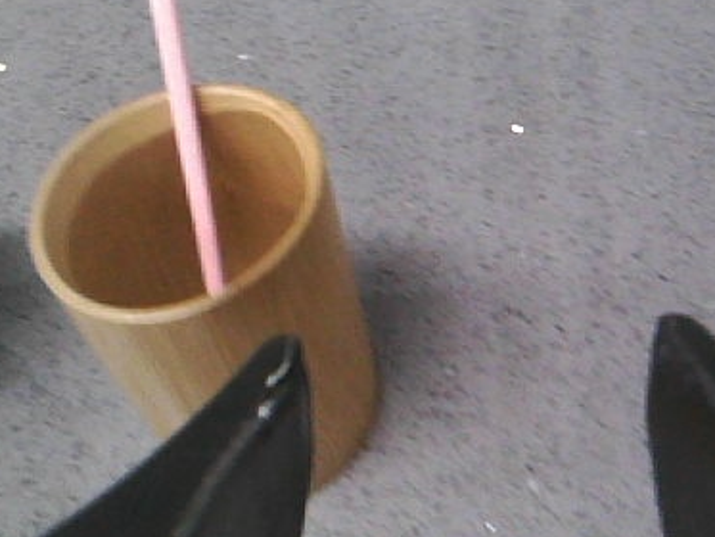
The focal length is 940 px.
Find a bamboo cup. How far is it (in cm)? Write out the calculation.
Pixel: (114, 248)
Edge pixels: (81, 329), (350, 261)
Span in pixels = √((350 − 81)² + (329 − 261)²) = 277 px
Actual span ≈ 7.7 cm
Distance from the camera = focal length × actual span / span in pixels = 940 × 7.7 / 277 = 26.1 cm
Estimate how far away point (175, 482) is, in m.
0.080
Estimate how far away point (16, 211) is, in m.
0.422
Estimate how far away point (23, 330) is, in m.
0.381
